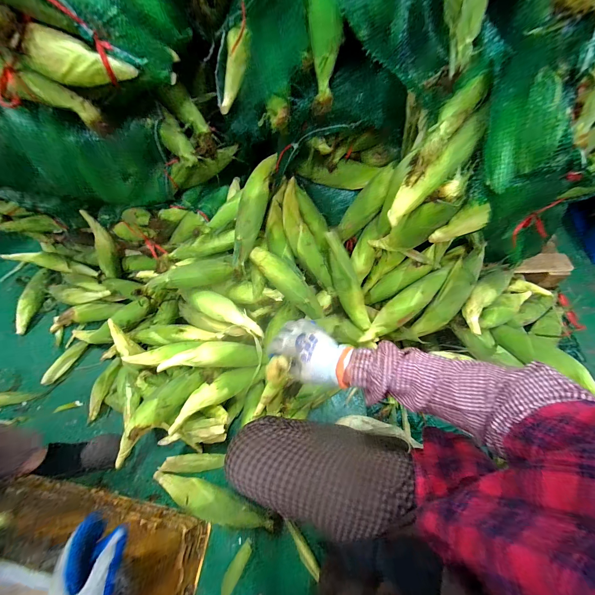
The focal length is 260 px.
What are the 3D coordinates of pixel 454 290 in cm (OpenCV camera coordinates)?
(43.8, -1.8, 72.2)

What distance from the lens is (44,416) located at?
913mm

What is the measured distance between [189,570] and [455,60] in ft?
3.81

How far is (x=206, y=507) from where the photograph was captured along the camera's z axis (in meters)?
0.66

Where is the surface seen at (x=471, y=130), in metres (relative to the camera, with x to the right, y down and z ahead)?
(0.296, -0.283, 0.438)

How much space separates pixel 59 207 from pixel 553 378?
4.850 feet

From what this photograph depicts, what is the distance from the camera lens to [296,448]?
0.46 meters

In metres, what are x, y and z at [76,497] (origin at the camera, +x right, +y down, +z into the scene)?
(-0.584, 0.529, 0.682)

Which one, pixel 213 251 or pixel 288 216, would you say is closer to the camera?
pixel 288 216

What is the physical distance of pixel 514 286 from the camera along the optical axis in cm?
89.3

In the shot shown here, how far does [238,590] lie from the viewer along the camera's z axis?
24.97 inches

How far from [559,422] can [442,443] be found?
28.2 cm

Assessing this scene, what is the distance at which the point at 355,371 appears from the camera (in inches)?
15.21

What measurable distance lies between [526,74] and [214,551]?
114.9cm

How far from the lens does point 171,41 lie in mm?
537

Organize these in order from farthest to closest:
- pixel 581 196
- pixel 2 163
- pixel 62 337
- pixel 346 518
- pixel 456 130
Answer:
pixel 62 337
pixel 2 163
pixel 581 196
pixel 456 130
pixel 346 518

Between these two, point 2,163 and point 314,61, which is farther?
point 2,163

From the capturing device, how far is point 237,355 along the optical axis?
74.2cm

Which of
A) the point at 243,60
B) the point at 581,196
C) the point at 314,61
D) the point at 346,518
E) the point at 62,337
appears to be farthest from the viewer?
the point at 62,337

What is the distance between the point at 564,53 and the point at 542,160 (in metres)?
0.12

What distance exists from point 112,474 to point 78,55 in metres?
1.04

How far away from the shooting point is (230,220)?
748mm

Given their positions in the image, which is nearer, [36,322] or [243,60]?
[243,60]
